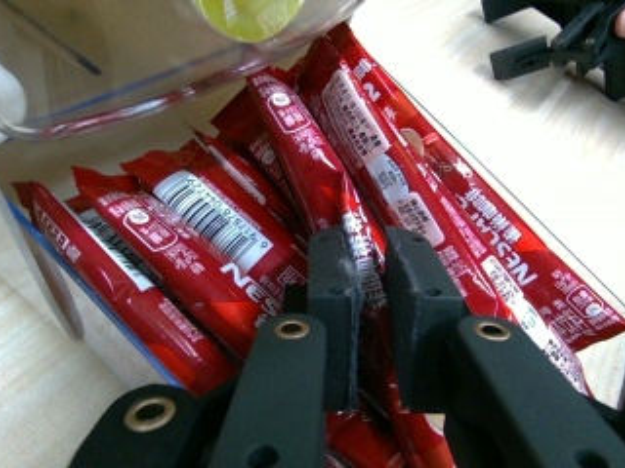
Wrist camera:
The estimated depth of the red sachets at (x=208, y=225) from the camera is 11.2 cm.
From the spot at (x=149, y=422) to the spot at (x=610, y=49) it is 37.0 cm.
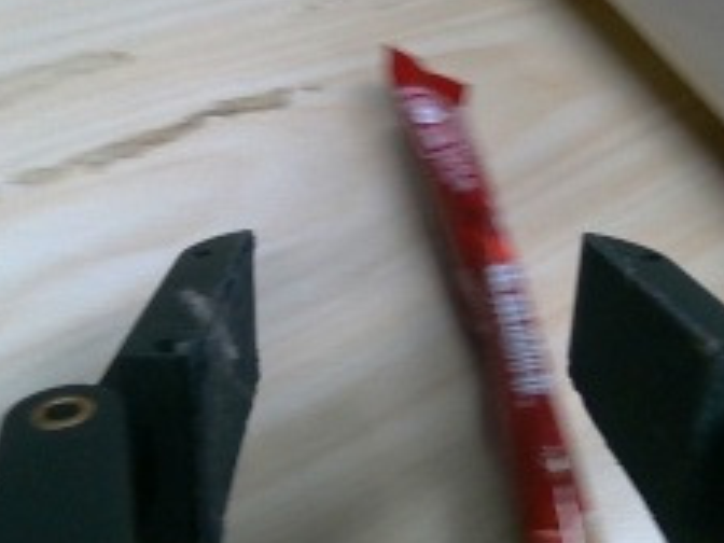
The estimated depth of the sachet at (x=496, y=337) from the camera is 13.2 cm.
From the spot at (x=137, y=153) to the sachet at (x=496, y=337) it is 8.2 cm.
